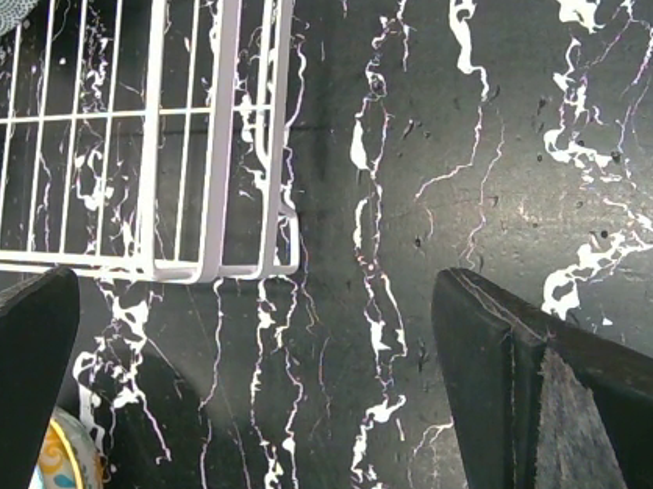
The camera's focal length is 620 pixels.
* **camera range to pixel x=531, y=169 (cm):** 30.4
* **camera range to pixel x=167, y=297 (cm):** 37.2
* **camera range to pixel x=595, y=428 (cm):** 8.0
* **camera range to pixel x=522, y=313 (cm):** 11.2
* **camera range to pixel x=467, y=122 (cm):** 31.4
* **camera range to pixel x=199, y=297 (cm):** 36.5
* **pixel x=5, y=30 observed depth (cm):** 36.1
